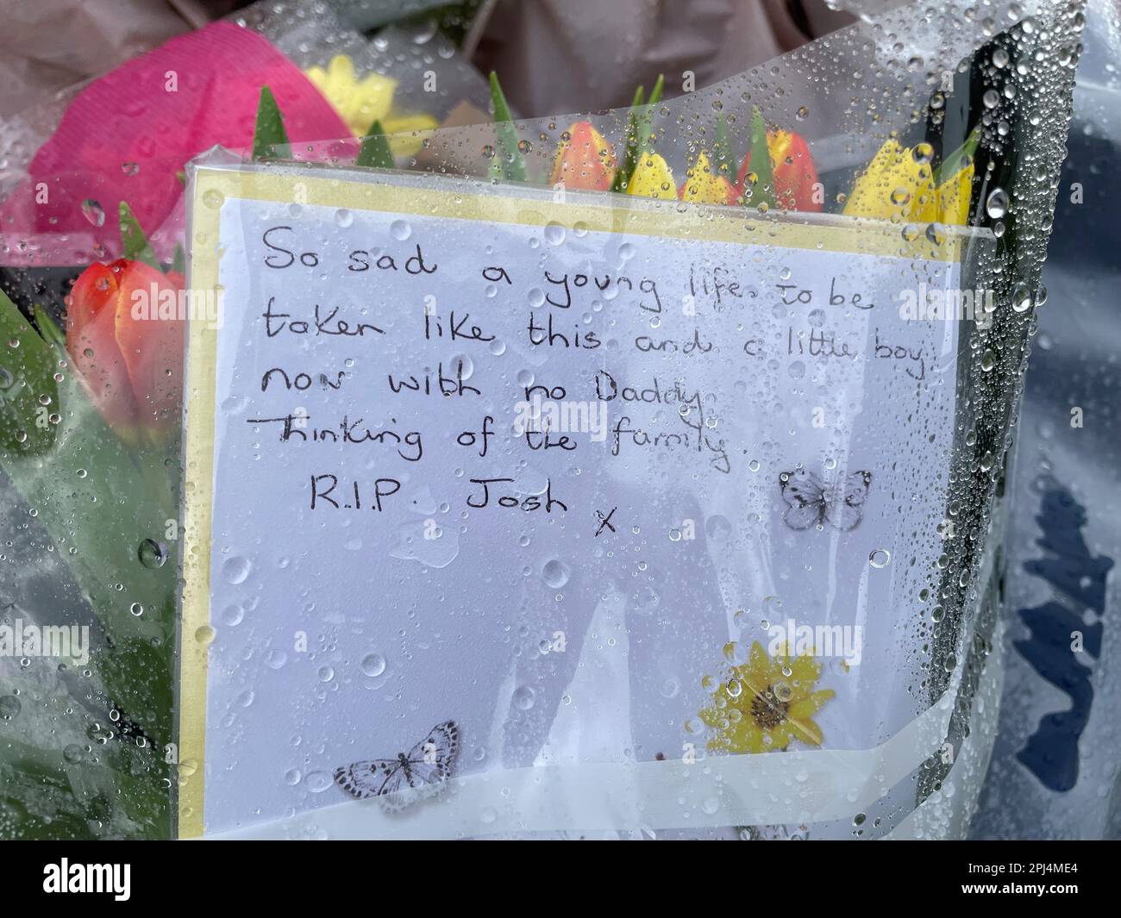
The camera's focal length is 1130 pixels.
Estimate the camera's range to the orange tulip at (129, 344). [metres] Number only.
0.248

